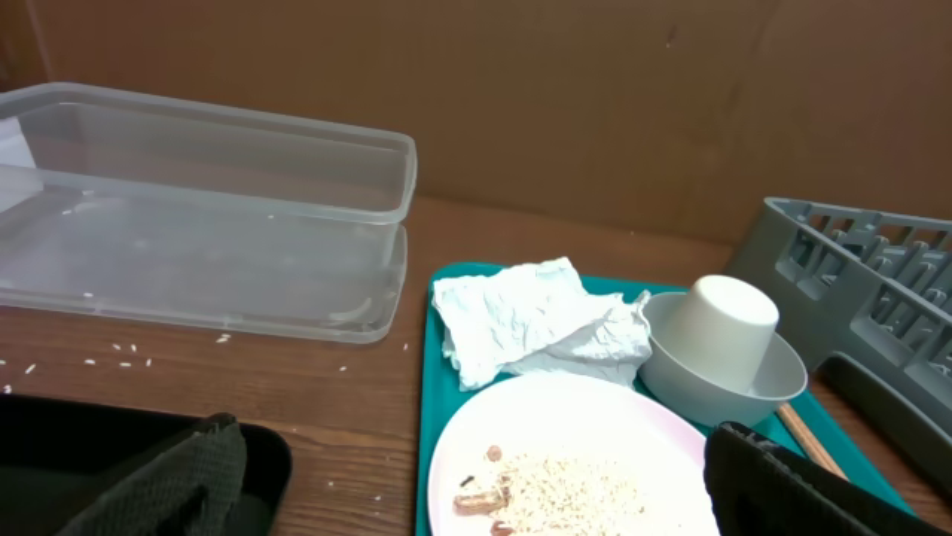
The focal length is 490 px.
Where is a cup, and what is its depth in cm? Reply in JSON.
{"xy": [716, 334], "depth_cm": 32.3}
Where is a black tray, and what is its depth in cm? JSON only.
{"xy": [67, 439], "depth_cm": 22.6}
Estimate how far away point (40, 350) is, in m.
0.295
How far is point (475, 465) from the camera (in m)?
0.276
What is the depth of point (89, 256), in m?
0.316
